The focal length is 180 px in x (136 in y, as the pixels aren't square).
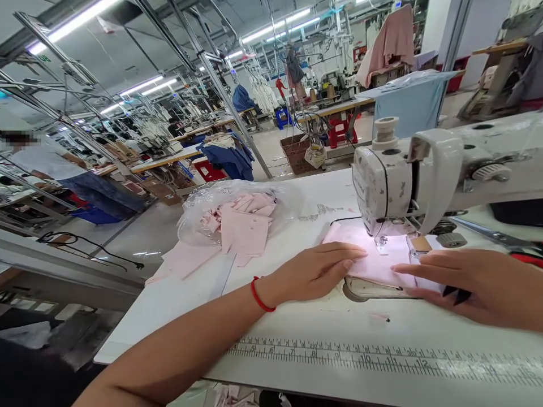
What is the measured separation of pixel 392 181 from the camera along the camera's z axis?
134 millimetres

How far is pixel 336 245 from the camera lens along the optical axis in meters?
0.254

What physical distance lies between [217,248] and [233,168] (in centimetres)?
155.5

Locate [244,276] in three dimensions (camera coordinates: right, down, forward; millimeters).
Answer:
(-47, 168, 311)

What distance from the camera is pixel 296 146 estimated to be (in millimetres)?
1828

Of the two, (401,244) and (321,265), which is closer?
(321,265)

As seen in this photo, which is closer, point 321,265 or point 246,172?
point 321,265

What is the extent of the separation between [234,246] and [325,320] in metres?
0.229

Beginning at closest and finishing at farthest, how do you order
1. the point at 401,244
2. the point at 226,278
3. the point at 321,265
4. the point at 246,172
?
1. the point at 321,265
2. the point at 401,244
3. the point at 226,278
4. the point at 246,172

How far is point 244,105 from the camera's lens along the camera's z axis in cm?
402.8

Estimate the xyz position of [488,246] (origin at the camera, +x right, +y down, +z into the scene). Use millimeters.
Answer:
(289, 75, 225)

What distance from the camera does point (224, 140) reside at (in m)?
1.633

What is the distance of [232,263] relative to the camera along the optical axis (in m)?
0.350

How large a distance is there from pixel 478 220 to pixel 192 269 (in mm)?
510

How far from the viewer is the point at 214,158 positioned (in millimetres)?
1682

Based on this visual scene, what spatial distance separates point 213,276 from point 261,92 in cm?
443.6

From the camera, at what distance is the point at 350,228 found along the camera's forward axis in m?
0.324

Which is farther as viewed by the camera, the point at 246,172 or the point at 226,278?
the point at 246,172

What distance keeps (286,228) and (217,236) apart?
6.40 inches

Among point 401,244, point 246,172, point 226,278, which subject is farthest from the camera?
point 246,172

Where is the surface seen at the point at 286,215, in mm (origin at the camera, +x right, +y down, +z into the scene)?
(37, 37, 411)

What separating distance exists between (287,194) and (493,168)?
0.365 meters

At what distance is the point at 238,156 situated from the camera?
5.532 feet
